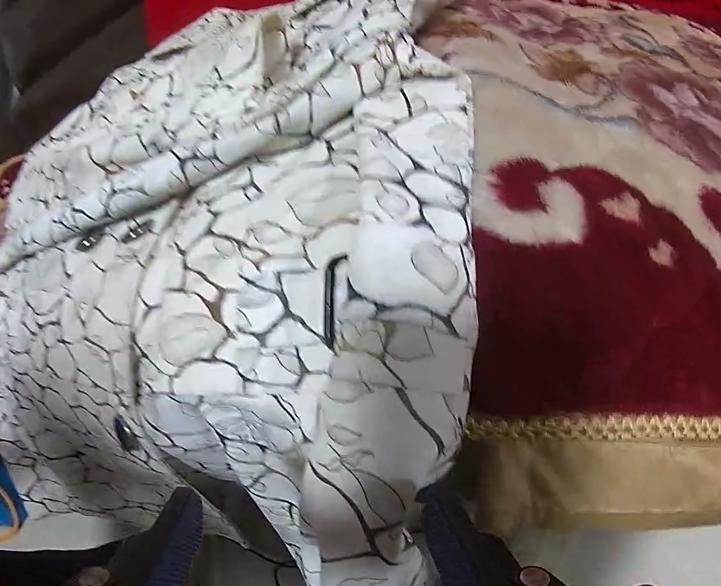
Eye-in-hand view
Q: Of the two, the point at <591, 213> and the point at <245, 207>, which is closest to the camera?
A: The point at <591, 213>
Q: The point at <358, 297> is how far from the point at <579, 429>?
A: 4.3 in
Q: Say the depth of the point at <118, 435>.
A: 9.0 in
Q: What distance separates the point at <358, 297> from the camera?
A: 5.7 in
